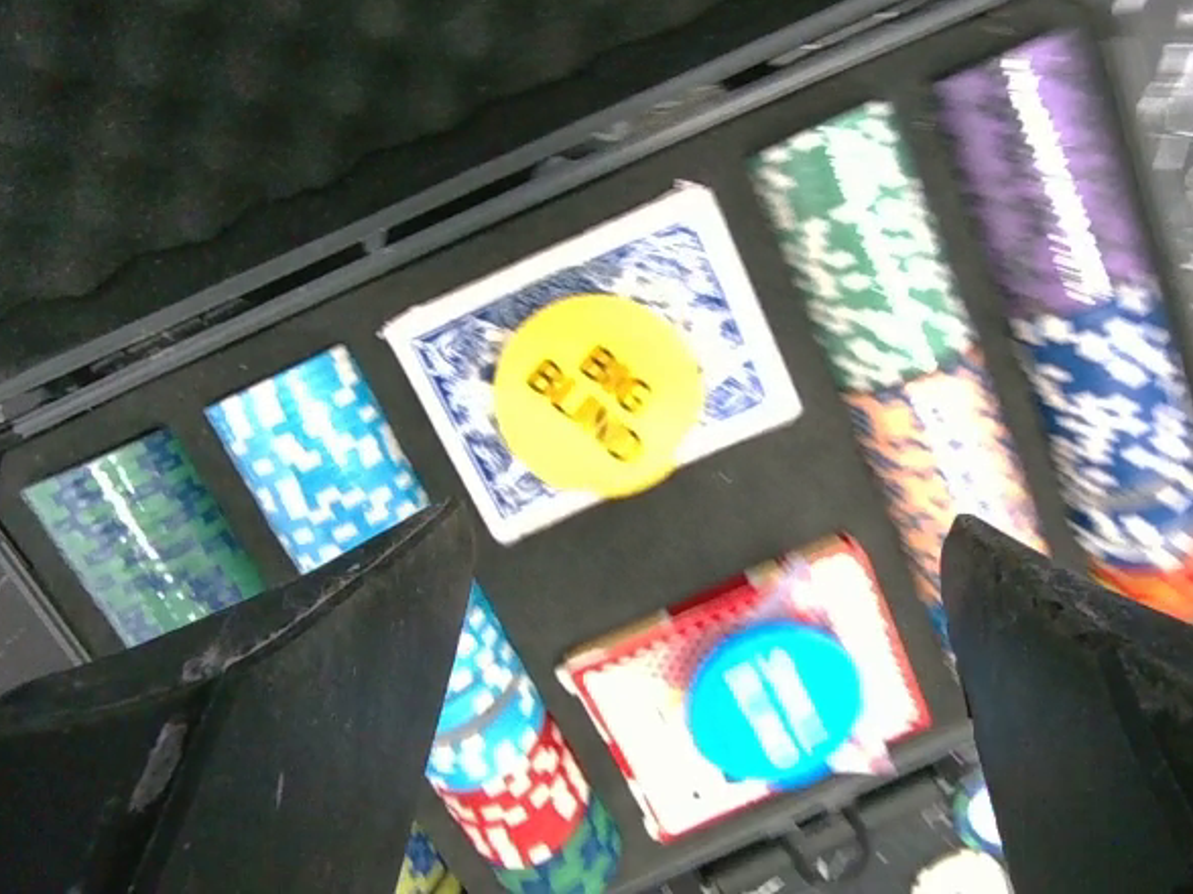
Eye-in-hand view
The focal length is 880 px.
Q1. How far is the yellow button at (596, 405) to the blue button at (765, 687)? In centimetres, please. A rough figure will do.
A1. 9 centimeters

Q2. Estimate how far from the lens the yellow button at (596, 405) is. In centimetres, please. A rough figure will do.
A2. 22 centimeters

Q3. is the yellow button at (596, 405) thinner than 4 centimeters across
(Y/N)
A3. N

Q4. Give me the depth of the blue button at (765, 687). In centimetres, please. A rough figure will do.
A4. 24 centimeters

